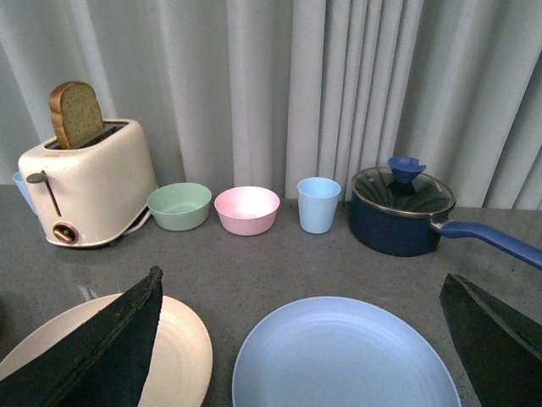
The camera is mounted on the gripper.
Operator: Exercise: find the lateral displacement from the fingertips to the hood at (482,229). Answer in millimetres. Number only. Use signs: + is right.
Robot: not visible
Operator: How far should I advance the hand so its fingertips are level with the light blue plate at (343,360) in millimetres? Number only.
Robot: 167
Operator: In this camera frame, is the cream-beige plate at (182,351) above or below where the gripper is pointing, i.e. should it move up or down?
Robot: down
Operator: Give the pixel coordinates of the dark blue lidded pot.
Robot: (402,213)
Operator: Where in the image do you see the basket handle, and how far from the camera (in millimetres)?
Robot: not in this picture
